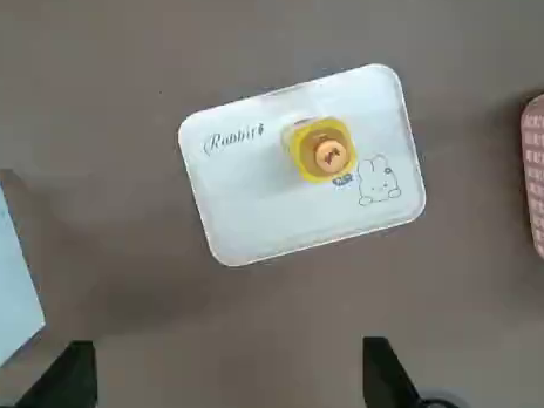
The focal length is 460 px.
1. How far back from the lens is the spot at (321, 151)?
Approx. 410 mm.
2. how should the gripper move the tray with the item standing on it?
Keep it level and move slowly so the item on top doesn't slide or tip over.
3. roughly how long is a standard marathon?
A marathon is about 42.2 km long.
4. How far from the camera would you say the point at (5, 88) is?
Approx. 605 mm.
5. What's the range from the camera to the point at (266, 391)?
Approx. 684 mm.
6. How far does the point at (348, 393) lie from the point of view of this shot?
Approx. 685 mm.
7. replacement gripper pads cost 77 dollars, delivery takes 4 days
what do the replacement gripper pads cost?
77 dollars
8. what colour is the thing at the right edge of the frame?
pink
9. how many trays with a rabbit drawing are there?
There is one.
